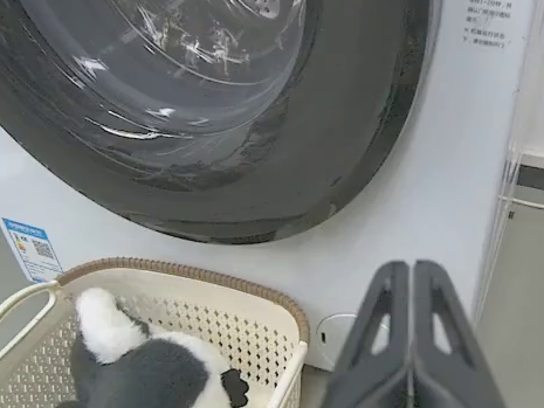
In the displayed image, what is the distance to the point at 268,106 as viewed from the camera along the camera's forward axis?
483 millimetres

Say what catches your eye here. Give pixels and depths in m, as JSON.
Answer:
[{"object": "door", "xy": [378, 64], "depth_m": 0.385}]

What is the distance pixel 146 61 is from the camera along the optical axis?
0.600 m

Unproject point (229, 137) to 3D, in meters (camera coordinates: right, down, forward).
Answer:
(-0.034, -0.057, 0.522)

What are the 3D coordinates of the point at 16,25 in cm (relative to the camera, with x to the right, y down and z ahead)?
(-22.3, -15.9, 58.4)

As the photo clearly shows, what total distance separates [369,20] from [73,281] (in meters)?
0.460

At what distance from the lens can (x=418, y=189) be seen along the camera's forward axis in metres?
0.476

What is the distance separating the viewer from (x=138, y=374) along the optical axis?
0.598 metres

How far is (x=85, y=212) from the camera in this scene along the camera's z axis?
0.712 metres

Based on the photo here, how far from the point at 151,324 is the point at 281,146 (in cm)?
35.1

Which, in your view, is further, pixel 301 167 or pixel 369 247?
pixel 369 247

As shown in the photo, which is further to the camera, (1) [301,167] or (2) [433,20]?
(1) [301,167]

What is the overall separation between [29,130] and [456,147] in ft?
1.346

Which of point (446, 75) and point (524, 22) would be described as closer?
point (524, 22)

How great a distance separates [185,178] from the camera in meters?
0.542

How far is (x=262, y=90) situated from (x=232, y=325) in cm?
28.0

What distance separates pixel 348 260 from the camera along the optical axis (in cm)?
56.1

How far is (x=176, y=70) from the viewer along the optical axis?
1.941 feet
